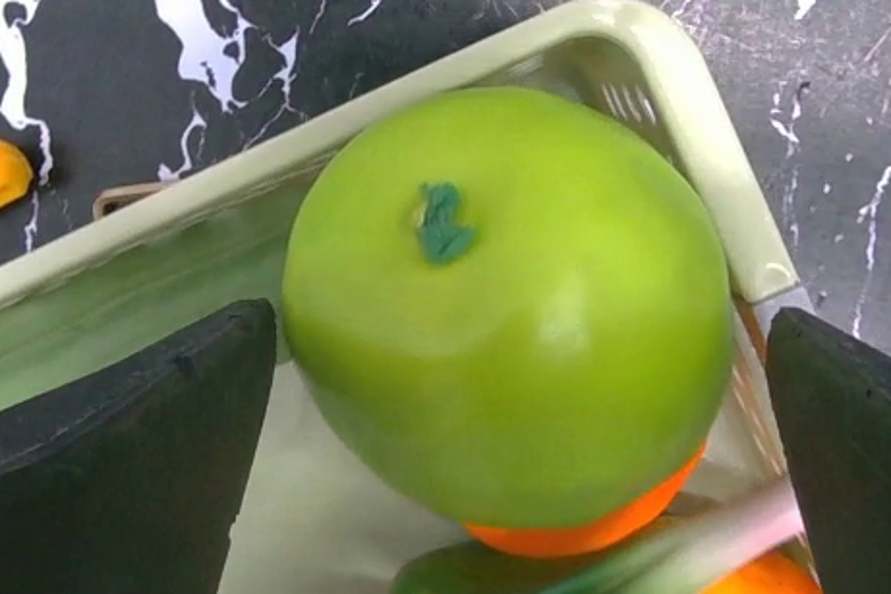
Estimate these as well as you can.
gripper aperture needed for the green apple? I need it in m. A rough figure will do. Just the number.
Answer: 0.07
